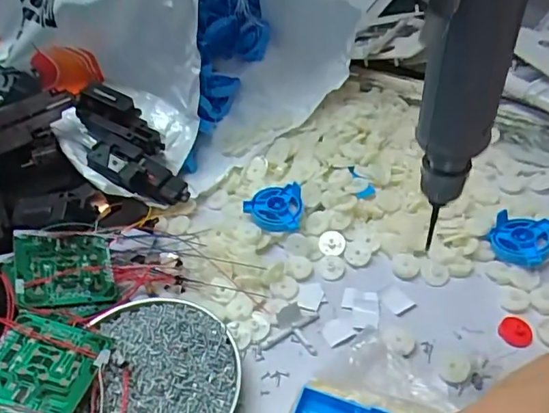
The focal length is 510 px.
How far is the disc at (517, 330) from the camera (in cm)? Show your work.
Edges: (497, 331), (532, 331)
Real span: about 2.6 cm
Apparent span = 532 - 497 = 35 px
Depth = focal length * real span / apparent span = 510 * 2.6 / 35 = 37.9 cm
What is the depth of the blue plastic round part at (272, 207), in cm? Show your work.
Edges: (242, 207), (303, 207)
Real span: about 5.7 cm
Apparent span = 303 - 242 = 61 px
Depth = focal length * real span / apparent span = 510 * 5.7 / 61 = 47.7 cm
